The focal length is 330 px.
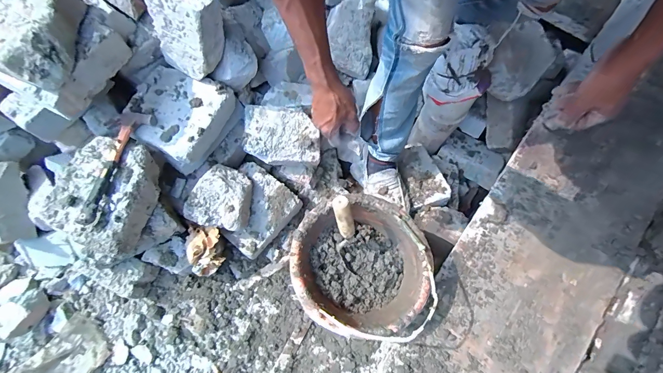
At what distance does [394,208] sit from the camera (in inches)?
27.64

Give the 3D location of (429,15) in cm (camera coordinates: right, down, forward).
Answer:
(16.1, -27.9, 54.2)

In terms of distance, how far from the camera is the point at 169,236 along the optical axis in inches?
31.63

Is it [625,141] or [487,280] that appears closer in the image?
[487,280]

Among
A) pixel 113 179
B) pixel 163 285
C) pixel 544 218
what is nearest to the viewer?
pixel 113 179

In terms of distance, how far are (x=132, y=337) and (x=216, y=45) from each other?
0.741m

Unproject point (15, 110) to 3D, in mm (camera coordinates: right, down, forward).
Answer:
(-661, -159, 695)

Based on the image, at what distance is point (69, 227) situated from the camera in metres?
0.682

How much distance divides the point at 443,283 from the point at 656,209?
1.678ft

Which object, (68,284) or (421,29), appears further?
(68,284)

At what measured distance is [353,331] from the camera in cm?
64.0

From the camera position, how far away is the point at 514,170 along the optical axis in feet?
2.709

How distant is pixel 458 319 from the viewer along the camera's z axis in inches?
28.31

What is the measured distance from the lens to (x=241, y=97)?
0.883 meters

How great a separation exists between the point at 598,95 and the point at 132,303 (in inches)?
41.44

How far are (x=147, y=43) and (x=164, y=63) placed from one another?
59 mm

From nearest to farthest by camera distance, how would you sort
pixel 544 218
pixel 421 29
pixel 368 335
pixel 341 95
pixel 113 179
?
pixel 341 95, pixel 421 29, pixel 368 335, pixel 113 179, pixel 544 218

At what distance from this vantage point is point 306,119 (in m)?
0.861

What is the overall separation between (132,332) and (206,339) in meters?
0.190

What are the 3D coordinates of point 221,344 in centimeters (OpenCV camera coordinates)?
(-27.1, 38.9, 82.0)

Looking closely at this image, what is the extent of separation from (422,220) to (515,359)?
37.3cm

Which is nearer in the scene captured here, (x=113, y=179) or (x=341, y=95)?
(x=341, y=95)

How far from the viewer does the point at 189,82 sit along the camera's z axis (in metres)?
0.792
